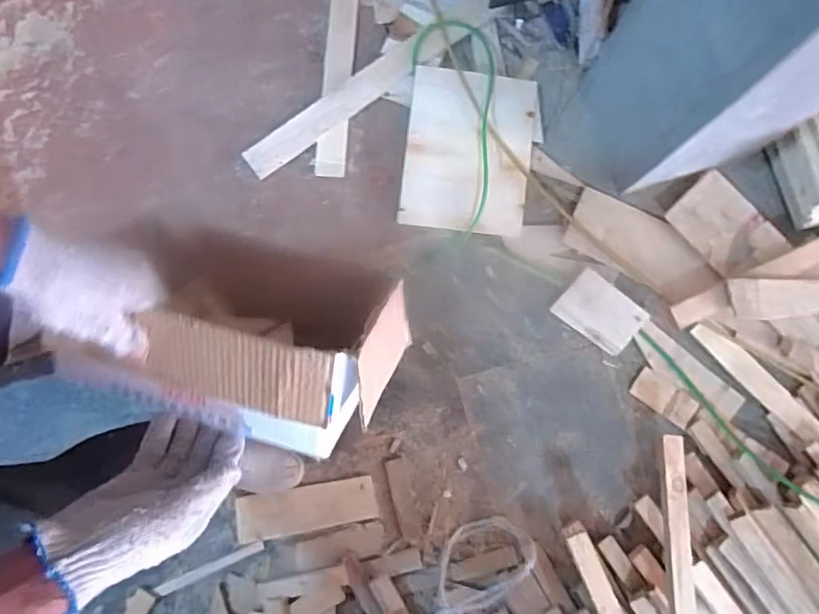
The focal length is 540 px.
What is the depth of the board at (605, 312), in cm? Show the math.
Edges: (567, 287), (633, 339)
Physical size ≈ 17.0 cm
Size in pixels = √((633 - 567)² + (339 - 287)²) = 84 px
Distance = focal length · physical size / size in pixels = 540 · 17.0 / 84 = 109.3 cm
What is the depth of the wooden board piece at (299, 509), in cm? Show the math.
Edges: (235, 522), (377, 497)
Physical size ≈ 27.2 cm
Size in pixels = √((377 - 235)² + (522 - 497)²) = 144 px
Distance = focal length · physical size / size in pixels = 540 · 27.2 / 144 = 102.0 cm
